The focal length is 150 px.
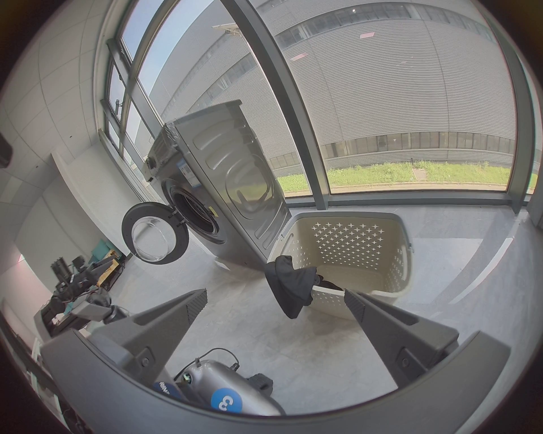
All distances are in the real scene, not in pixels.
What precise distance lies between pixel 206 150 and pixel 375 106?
0.767 metres

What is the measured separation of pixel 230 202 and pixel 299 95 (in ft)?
2.112

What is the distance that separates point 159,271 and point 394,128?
229.6 centimetres

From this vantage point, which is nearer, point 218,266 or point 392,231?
point 392,231

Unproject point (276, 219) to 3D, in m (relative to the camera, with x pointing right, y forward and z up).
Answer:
(0.022, 0.804, -0.019)

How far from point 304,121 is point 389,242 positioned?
67.0 cm

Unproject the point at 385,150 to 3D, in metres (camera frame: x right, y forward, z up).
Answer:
(0.599, 0.616, 0.352)

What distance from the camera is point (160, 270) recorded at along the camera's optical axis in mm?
1361

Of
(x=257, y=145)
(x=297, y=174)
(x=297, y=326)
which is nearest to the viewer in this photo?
(x=297, y=326)

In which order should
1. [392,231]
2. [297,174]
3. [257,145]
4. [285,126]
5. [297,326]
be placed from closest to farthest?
[392,231]
[297,326]
[257,145]
[285,126]
[297,174]

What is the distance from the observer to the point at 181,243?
871 millimetres

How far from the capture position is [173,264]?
4.354ft

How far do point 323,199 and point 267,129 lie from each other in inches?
22.71

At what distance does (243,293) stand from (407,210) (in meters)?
1.086

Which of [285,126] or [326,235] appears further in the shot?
[285,126]

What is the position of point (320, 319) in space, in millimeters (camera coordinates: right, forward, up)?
(200, 511, -426)

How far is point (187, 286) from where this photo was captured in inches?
39.36

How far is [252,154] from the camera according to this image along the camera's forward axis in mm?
653

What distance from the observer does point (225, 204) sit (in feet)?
1.768

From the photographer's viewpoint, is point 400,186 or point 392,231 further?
point 400,186

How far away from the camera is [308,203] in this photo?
3.573 feet

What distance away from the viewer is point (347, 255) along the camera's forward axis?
56.7 cm

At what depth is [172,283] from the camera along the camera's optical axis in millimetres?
1095
